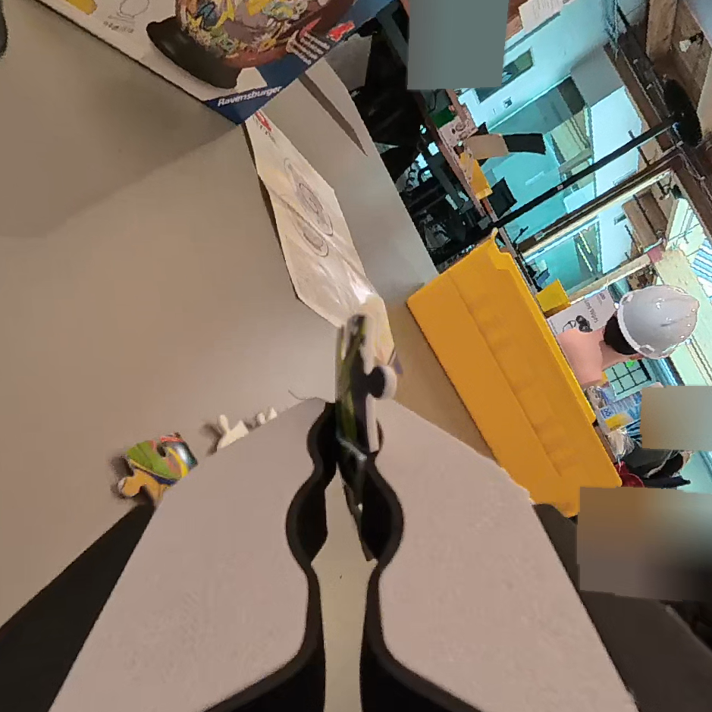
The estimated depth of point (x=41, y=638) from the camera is 68 millimeters.
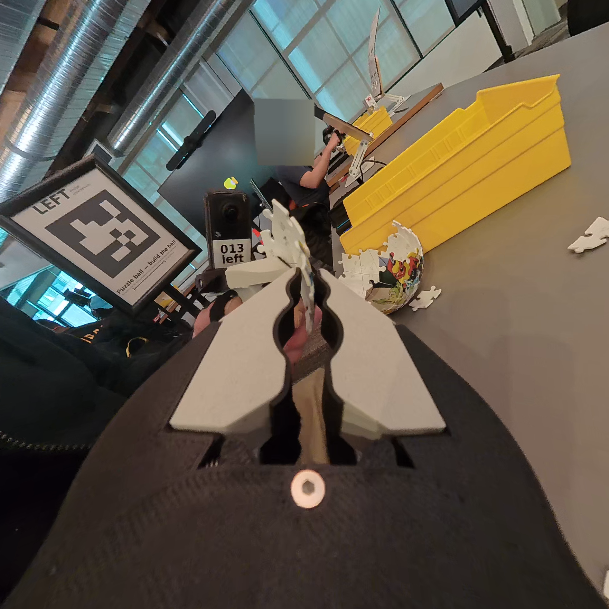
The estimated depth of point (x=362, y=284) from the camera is 418 millimeters.
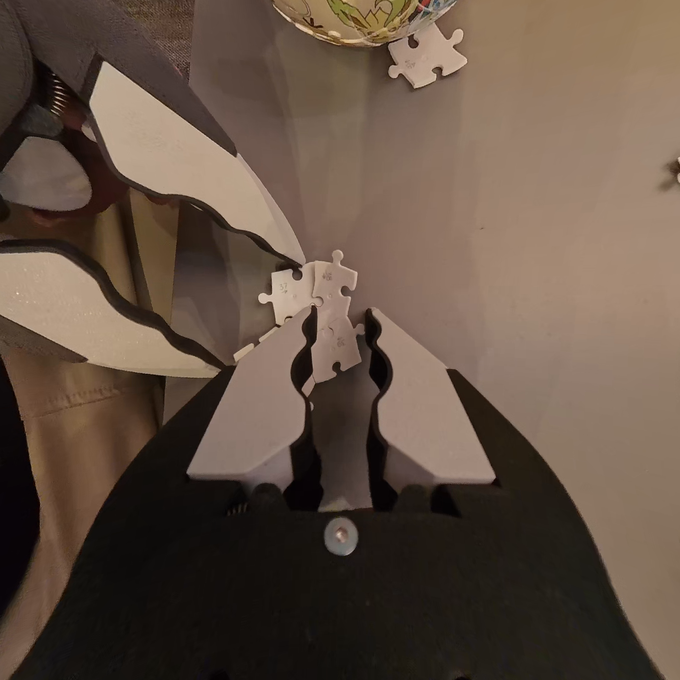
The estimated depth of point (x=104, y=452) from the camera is 185 millimeters.
